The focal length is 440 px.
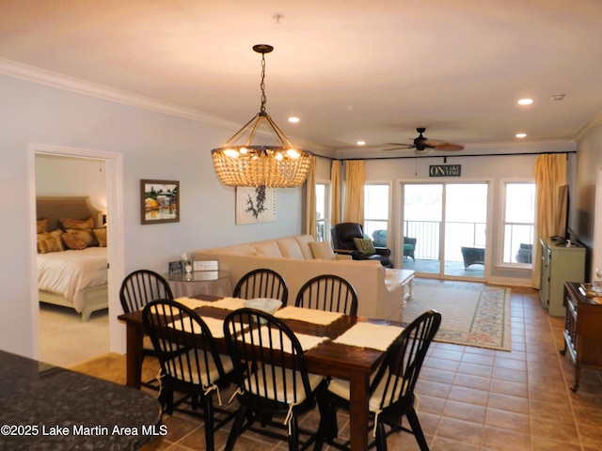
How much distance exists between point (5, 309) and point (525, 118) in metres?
5.70

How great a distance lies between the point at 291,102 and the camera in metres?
4.53

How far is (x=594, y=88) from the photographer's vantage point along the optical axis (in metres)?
3.83

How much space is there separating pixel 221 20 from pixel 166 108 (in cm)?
241

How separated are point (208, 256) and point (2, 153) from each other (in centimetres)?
226

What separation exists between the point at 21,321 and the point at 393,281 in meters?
3.85

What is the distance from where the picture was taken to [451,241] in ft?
27.5

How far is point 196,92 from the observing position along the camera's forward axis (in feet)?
13.3

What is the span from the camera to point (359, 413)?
2.24 metres

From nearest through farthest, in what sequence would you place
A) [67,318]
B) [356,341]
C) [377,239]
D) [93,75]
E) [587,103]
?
[356,341], [93,75], [587,103], [67,318], [377,239]

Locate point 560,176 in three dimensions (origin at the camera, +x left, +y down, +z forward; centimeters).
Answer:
(-423, -81, 716)

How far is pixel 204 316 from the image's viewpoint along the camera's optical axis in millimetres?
3020

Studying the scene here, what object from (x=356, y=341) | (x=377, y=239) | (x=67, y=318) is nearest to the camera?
(x=356, y=341)

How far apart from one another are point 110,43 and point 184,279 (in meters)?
2.35

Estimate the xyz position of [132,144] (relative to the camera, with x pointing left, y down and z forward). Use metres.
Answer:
(1.65, -0.79, 4.27)

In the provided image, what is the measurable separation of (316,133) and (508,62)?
12.3 ft

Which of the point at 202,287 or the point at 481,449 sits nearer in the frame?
the point at 481,449

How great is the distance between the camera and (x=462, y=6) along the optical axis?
86.3 inches

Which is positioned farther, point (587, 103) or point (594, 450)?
point (587, 103)

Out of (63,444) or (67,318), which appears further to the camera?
(67,318)

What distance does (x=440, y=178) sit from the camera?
8.19 m

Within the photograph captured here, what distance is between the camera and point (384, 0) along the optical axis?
2.13 metres

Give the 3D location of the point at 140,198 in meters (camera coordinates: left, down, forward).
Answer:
(1.61, -0.27, 4.39)
